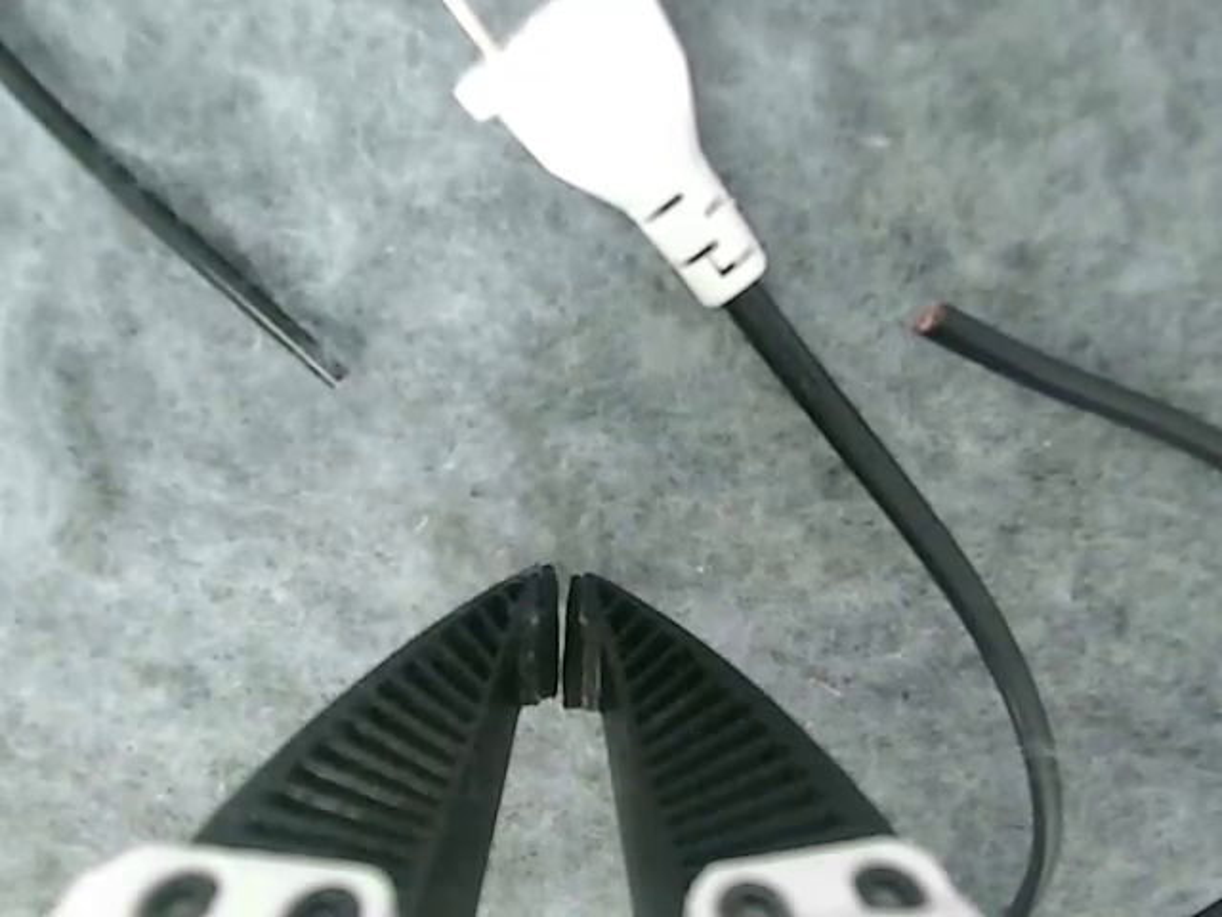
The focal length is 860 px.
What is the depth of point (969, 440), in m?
0.116
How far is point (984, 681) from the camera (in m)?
0.130
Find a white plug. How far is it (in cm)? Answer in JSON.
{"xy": [592, 81], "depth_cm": 9.0}
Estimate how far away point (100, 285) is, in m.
0.109
